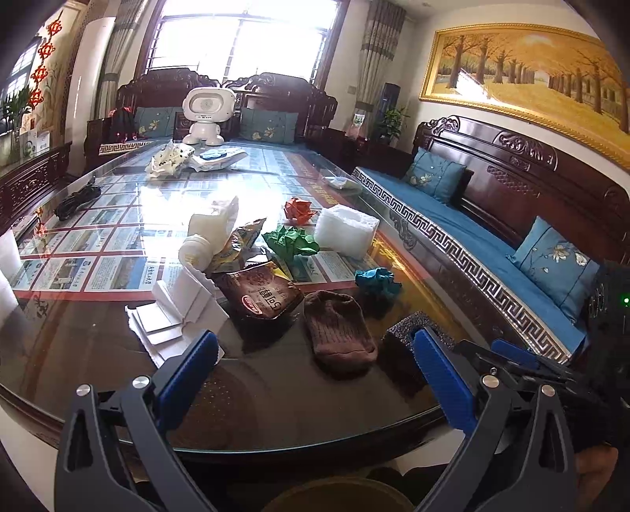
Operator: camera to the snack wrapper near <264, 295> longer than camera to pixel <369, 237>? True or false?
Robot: False.
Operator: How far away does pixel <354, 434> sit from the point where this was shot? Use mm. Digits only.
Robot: 152
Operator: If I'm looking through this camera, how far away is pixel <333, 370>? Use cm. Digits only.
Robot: 20.1
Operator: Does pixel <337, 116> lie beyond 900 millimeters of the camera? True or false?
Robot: True.
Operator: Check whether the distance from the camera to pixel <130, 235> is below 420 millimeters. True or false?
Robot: True.
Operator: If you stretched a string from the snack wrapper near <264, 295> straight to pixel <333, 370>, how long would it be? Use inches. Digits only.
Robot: 3.7
